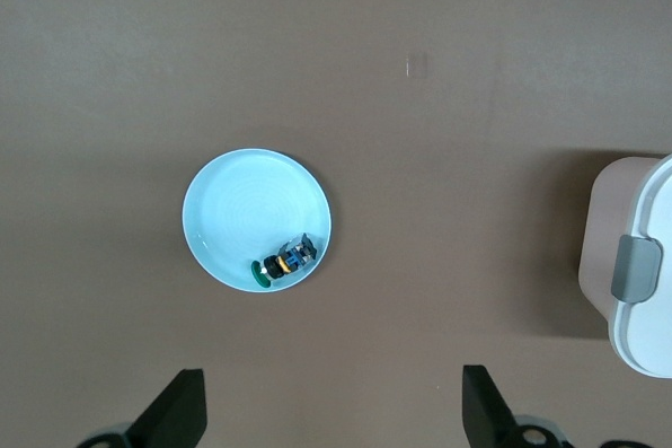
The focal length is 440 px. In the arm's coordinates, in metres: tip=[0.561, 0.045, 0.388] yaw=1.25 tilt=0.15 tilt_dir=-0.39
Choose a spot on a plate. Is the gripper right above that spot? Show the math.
Plate: at (244, 210)
Where the gripper would land: (359, 185)
Error right in the image ≈ -0.149 m
Error up in the image ≈ -0.031 m
Image right, in the arm's axes = (cos(yaw), sin(yaw)) = (cos(1.25), sin(1.25)) = (0.315, 0.949)
Image up, in the arm's axes = (-sin(yaw), cos(yaw)) = (-0.949, 0.315)
Move = error right × image right + error up × image up = -0.149 × (0.315, 0.949) + (-0.031) × (-0.949, 0.315) = (-0.018, -0.151) m
Goal = tip + move = (0.561, 0.045) + (-0.018, -0.151) = (0.543, -0.106) m
Distance to move = √((-0.018)² + (-0.151)²) = 0.152 m
Lined up (within 0.02 m)? 0.152 ≥ 0.02, so no
